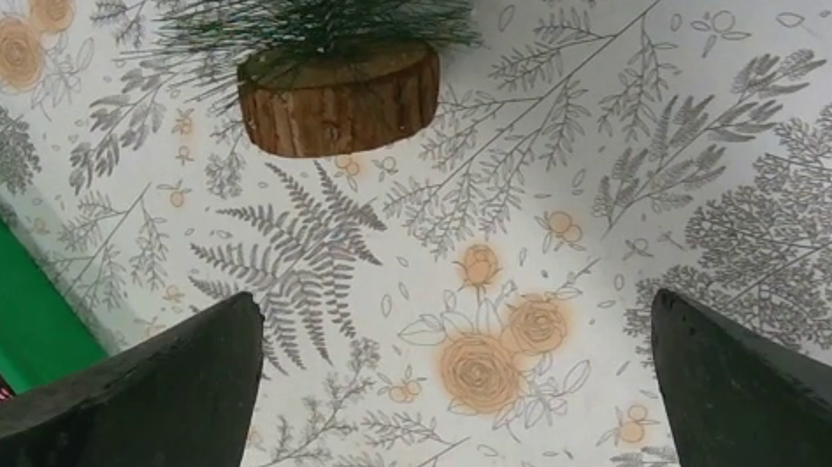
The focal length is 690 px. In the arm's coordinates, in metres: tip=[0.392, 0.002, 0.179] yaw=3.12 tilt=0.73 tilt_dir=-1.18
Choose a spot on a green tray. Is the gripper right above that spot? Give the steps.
Green tray: at (4, 316)
Where the gripper would land: (587, 192)
Offset right in the picture ≈ -0.314 m
Offset up in the picture ≈ -0.078 m
Picture right, in the arm's axes = (cos(yaw), sin(yaw)) = (cos(3.12), sin(3.12)) = (-1.000, 0.022)
Picture up, in the arm's axes = (-sin(yaw), cos(yaw)) = (-0.022, -1.000)
Move = offset right * picture right + offset up * picture up = -0.314 * (-1.000, 0.022) + (-0.078) * (-0.022, -1.000) = (0.316, 0.071) m
New position = tip + move = (0.392, 0.002) + (0.316, 0.071) = (0.708, 0.073) m
Length of the move = sqrt(0.316^2 + 0.071^2) = 0.324 m
Lined up (within 0.02 m)? 0.324 >= 0.02, so no
